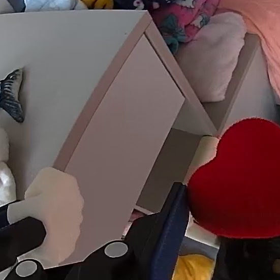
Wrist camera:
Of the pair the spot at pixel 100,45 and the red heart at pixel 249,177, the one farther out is the spot at pixel 100,45.
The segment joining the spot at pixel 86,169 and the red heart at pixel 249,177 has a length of 0.274 m.
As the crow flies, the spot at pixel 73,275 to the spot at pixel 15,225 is 0.084 m.
